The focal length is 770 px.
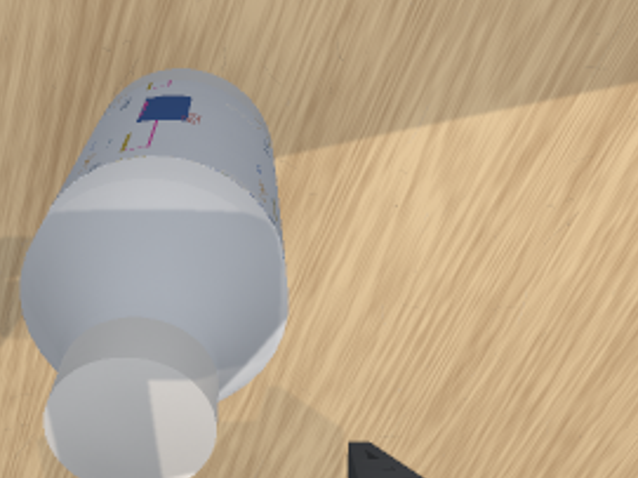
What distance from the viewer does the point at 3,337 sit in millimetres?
282

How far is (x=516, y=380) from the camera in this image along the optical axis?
1.017 feet

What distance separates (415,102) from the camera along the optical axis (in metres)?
0.259

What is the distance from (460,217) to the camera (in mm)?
278

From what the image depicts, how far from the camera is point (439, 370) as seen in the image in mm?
305

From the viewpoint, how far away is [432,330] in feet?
0.974

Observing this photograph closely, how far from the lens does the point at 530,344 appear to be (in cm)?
30.3

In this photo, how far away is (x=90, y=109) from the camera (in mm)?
250
